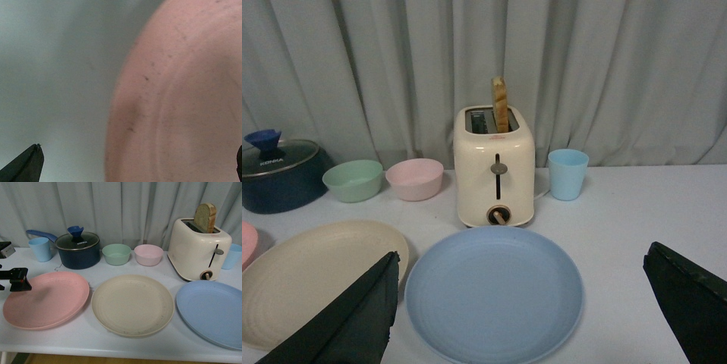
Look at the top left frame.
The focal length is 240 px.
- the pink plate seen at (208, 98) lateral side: right
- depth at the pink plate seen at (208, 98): 142mm
